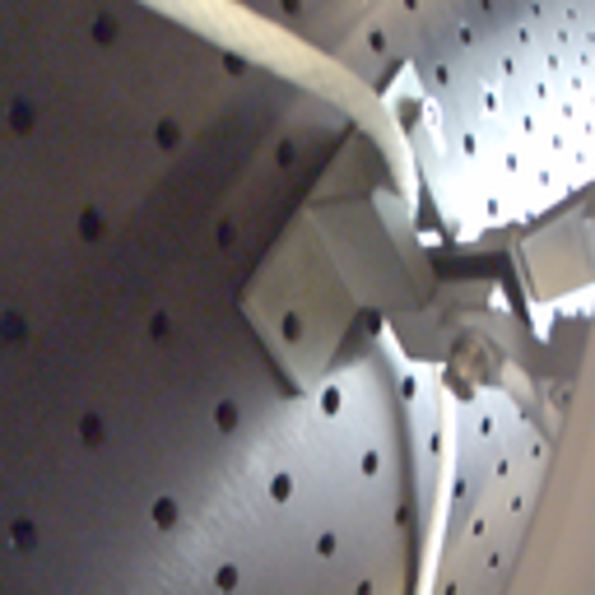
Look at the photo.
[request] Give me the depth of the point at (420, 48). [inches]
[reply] 6.7 in.
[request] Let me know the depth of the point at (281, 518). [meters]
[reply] 0.139 m.
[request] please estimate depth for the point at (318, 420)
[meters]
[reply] 0.146 m.
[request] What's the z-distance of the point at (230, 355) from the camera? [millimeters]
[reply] 127 mm.
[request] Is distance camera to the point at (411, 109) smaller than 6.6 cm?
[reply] No.
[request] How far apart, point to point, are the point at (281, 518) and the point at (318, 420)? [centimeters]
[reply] 2.5 cm.
